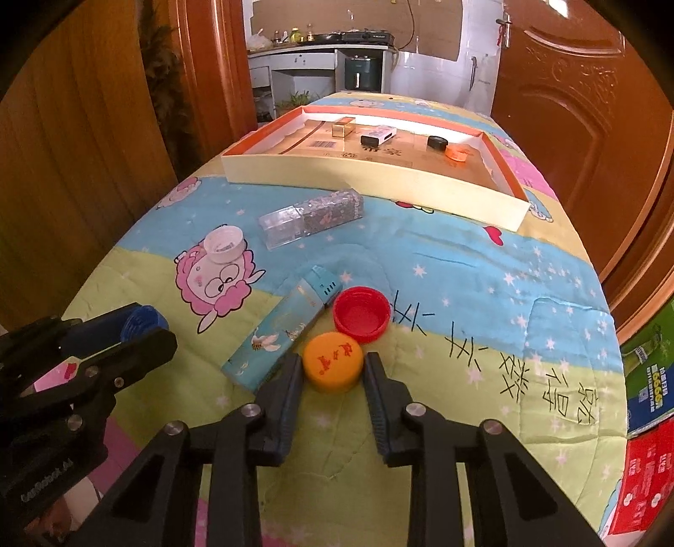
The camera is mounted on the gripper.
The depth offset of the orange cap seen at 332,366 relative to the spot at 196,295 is -4.3 centimetres.
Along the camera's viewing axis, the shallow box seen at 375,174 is 19.8 centimetres out.
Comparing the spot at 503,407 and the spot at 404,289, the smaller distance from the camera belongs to the spot at 503,407.
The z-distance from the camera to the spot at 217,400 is 11.5 centimetres.
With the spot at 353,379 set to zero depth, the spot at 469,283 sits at 4.1 centimetres.
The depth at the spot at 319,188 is 22.6 centimetres.
